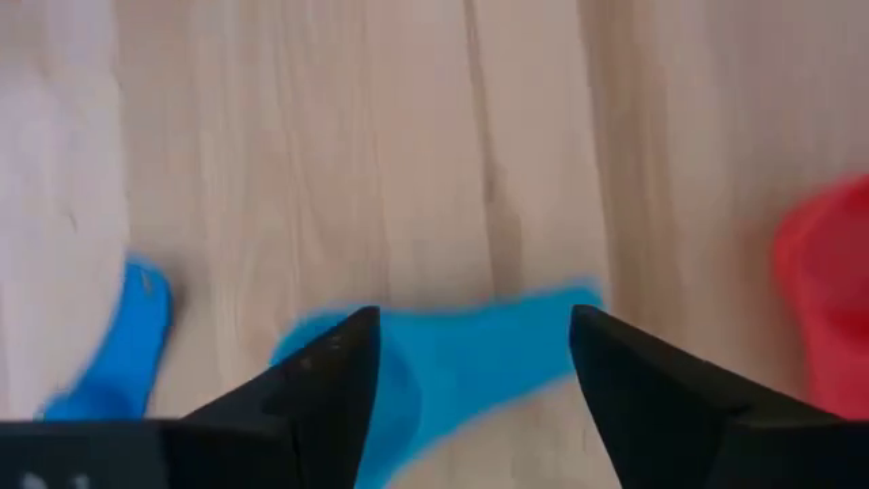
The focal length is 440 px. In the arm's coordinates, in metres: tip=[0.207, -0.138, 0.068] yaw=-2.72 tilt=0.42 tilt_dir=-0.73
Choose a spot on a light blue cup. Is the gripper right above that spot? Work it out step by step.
Light blue cup: at (462, 360)
Where the gripper would land: (495, 302)
Error right in the picture ≈ -0.012 m
Error up in the picture ≈ -0.023 m
Picture right, in the arm's axes = (cos(yaw), sin(yaw)) = (cos(-2.72), sin(-2.72)) = (-0.912, -0.409)
Picture up, in the arm's axes = (-sin(yaw), cos(yaw)) = (0.409, -0.912)
Move = error right × picture right + error up × picture up = -0.012 × (-0.912, -0.409) + (-0.023) × (0.409, -0.912) = (0.002, 0.026) m
Goal = tip + move = (0.207, -0.138) + (0.002, 0.026) = (0.209, -0.112) m
Distance to move = √(0.002² + 0.026²) = 0.026 m
Lined up (within 0.02 m)? 0.026 ≥ 0.02, so no
